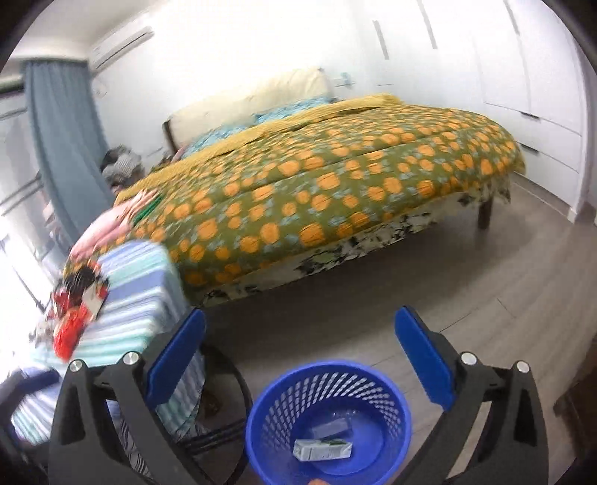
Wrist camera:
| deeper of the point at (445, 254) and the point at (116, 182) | the point at (116, 182) |
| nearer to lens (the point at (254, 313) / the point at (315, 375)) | the point at (315, 375) |
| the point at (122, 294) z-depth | 0.313 metres |
